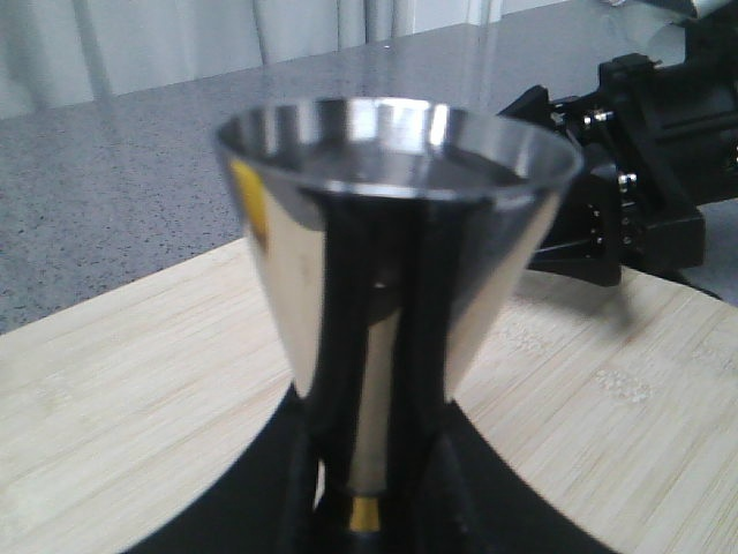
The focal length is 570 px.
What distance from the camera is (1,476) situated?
0.18 metres

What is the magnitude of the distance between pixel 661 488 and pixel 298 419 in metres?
0.16

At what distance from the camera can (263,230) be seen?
0.211ft

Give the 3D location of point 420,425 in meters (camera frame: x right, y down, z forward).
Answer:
(0.007, 0.024, 0.080)

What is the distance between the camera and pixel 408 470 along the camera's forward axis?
8.0cm

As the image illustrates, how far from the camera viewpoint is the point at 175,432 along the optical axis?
20.2cm

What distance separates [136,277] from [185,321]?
7.2cm

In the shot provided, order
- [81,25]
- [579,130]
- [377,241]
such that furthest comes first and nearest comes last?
[81,25] > [579,130] > [377,241]

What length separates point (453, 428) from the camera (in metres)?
0.09

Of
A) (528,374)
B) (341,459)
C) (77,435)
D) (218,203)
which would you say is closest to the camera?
(341,459)

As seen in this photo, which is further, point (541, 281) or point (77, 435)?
point (541, 281)

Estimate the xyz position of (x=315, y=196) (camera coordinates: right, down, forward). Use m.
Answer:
(-0.005, -0.006, 0.056)

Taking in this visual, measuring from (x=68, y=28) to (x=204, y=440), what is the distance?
0.47 meters

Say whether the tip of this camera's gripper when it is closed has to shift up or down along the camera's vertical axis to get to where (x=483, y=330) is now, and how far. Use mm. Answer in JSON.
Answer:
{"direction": "up", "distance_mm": 22}

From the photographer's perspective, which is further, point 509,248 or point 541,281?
point 541,281

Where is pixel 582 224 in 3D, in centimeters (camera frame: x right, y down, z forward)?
(8.8, -1.2, 23.6)

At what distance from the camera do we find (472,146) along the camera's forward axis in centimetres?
10.5

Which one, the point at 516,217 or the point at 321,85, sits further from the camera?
the point at 321,85

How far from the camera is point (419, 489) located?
0.246 feet

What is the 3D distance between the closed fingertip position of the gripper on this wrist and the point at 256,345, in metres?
0.13

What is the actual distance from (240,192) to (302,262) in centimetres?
1.1

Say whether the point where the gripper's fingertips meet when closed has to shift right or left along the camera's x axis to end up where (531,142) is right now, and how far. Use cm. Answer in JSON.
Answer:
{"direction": "right", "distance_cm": 2.8}

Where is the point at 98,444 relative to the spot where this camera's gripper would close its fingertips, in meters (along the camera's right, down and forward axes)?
(-0.093, 0.033, 0.081)

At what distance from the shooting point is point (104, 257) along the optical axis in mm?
322

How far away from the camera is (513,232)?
0.07 meters

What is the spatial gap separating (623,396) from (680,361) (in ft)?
0.12
